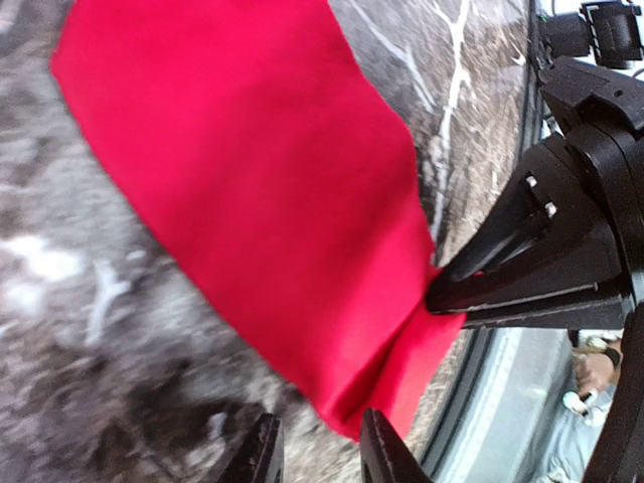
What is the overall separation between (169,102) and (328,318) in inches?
2.84

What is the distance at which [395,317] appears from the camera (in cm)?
12.1

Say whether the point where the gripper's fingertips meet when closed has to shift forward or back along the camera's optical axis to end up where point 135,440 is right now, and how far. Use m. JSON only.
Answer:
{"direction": "back", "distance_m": 0.023}

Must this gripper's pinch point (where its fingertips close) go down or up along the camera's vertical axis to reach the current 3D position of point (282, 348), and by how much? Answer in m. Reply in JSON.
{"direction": "up", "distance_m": 0.022}

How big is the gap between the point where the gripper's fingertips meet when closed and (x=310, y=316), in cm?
3.2

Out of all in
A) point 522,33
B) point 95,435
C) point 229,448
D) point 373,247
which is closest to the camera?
point 95,435

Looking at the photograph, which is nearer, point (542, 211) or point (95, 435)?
point (95, 435)

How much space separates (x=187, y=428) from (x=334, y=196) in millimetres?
76

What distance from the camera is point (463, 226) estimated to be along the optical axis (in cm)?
17.1

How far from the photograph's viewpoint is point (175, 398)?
0.07 m

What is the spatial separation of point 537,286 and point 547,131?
35.8 centimetres

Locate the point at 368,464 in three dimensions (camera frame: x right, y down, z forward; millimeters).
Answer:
(14, 56, 75)

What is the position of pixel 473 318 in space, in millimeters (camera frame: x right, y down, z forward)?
(62, 29, 122)

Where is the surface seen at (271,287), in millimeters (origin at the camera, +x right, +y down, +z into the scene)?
(-11, 12, 89)

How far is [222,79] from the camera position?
0.244 feet

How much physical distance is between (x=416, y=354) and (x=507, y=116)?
206 mm

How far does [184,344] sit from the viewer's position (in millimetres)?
77

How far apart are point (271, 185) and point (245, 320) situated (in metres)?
0.04

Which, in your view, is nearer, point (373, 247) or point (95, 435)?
point (95, 435)

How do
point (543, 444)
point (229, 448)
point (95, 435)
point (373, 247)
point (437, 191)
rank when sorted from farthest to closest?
point (543, 444) → point (437, 191) → point (373, 247) → point (229, 448) → point (95, 435)

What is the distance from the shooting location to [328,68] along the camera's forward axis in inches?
3.73

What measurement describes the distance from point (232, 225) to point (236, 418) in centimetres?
5.4

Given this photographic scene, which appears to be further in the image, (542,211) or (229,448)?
(542,211)

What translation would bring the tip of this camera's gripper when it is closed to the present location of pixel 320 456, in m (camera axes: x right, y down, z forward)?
(0.000, 0.027, 0.021)

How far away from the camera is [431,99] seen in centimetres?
14.3

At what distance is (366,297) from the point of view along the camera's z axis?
0.358 feet

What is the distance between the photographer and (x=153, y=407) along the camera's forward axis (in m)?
0.07
